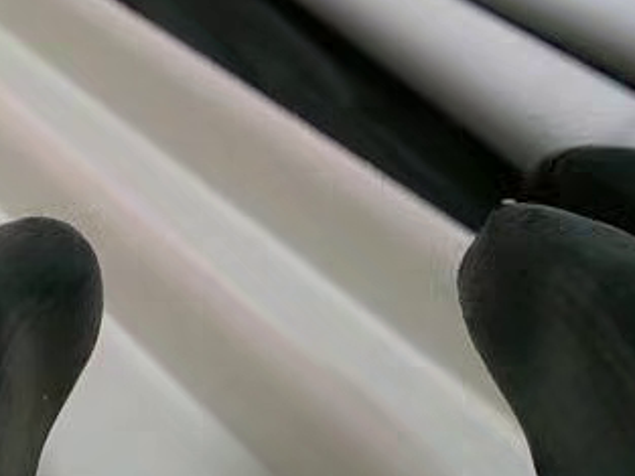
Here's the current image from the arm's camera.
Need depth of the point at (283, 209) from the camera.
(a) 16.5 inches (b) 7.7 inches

b

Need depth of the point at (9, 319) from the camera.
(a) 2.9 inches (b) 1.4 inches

a

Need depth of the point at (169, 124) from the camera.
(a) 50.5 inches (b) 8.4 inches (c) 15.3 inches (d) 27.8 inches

b

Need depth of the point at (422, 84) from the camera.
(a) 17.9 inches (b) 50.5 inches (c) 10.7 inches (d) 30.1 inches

c

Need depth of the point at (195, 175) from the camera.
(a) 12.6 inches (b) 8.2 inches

b

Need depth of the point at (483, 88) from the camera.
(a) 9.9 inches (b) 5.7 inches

a

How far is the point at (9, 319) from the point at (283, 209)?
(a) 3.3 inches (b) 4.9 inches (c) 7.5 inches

b

